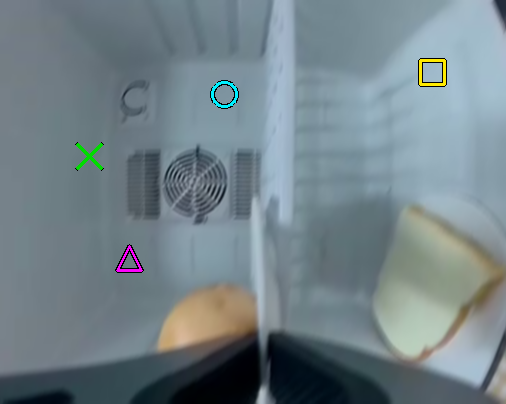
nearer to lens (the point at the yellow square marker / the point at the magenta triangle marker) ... point at the yellow square marker
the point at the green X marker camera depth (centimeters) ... 23
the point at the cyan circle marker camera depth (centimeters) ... 28
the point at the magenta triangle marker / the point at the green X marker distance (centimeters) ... 15
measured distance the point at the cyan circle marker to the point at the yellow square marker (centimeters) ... 25
